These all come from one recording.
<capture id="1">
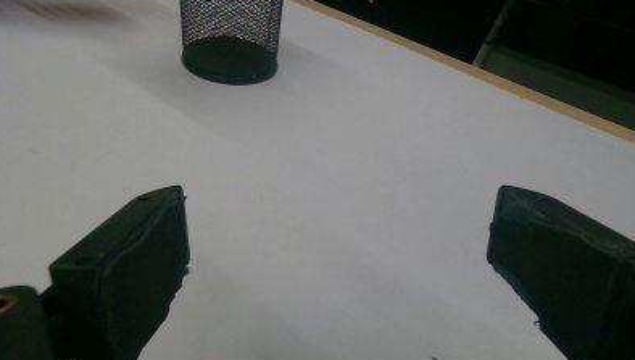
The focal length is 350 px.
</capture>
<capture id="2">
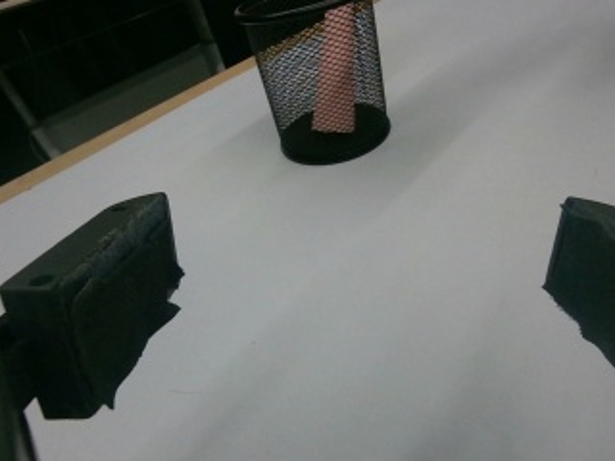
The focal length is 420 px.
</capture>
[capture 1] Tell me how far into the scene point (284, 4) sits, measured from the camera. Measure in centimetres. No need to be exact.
47 cm

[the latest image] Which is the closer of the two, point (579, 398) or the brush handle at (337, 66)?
point (579, 398)

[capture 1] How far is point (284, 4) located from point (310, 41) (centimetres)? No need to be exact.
12 cm

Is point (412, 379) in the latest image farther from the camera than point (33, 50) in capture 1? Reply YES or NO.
NO

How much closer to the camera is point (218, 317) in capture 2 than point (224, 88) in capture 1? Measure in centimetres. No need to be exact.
7 cm

